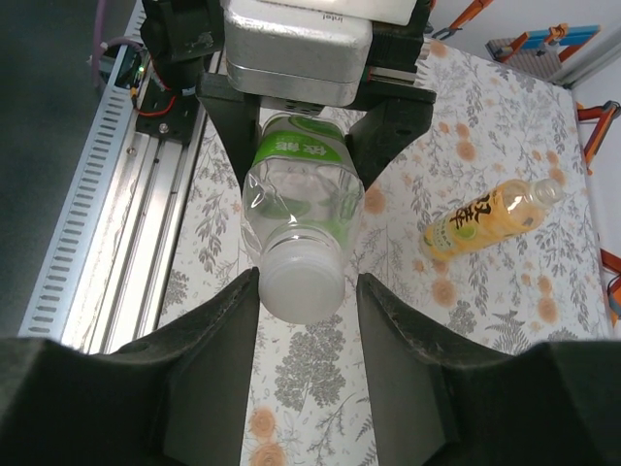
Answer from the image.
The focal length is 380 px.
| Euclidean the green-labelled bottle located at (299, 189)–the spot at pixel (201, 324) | 9.1 cm. |
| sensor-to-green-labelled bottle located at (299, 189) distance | 17.0 cm. |
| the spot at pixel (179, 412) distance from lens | 6.2 cm. |
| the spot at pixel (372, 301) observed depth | 11.6 cm. |
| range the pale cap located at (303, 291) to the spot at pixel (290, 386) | 35.7 cm. |
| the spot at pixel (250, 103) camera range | 17.8 cm. |
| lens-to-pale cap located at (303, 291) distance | 14.2 cm. |
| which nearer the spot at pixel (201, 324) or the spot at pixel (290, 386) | The spot at pixel (201, 324). |
